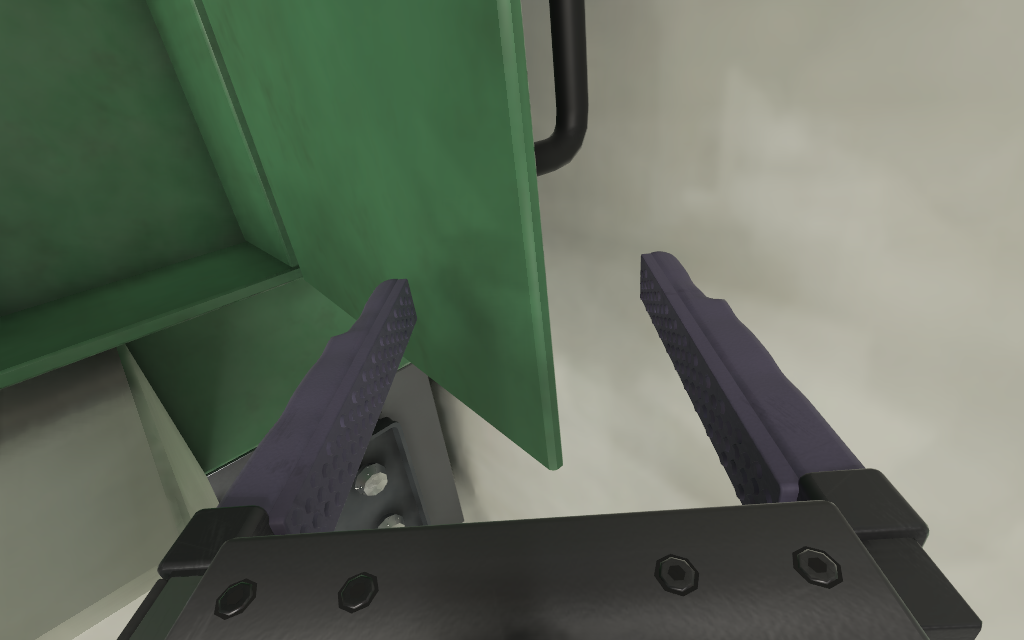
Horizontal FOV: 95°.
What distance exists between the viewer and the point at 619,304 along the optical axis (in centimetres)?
50.6

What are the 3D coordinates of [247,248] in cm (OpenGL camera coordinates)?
(-27.5, 7.4, -49.1)

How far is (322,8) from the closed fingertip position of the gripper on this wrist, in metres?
0.141

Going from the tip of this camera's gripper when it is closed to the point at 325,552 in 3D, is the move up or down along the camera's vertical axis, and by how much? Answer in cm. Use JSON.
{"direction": "down", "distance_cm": 4.2}

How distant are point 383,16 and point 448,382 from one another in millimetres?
161

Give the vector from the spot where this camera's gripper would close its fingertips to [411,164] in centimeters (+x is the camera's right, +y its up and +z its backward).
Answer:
(-4.4, 4.9, -1.6)

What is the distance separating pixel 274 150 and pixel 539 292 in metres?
0.267

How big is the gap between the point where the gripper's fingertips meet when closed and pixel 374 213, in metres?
0.105

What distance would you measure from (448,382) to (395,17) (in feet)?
0.526

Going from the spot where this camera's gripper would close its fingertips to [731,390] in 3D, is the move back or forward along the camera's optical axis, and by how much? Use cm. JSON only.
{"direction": "back", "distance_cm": 7.3}

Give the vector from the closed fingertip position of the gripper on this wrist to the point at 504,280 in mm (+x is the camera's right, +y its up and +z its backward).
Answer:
(-7, 2, 3)

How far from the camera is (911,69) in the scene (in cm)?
26.7

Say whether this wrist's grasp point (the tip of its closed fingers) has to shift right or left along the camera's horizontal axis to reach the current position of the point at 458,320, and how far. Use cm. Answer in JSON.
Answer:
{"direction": "left", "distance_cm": 2.8}

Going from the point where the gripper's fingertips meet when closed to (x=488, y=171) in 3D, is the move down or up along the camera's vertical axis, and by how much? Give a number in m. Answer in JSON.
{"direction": "up", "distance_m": 0.035}

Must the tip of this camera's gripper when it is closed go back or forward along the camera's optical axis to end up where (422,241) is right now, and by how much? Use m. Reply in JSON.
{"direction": "forward", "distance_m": 0.035}

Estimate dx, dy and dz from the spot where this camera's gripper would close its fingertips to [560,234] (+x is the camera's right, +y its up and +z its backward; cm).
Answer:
(5.0, 8.4, -36.0)

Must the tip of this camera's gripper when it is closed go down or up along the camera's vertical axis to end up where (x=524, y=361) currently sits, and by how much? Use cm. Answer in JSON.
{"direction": "down", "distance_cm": 2.7}

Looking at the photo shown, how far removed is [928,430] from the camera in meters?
0.337

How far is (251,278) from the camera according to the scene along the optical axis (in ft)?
1.348

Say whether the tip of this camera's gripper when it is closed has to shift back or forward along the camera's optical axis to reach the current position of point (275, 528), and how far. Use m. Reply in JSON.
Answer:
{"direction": "back", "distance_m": 0.087}
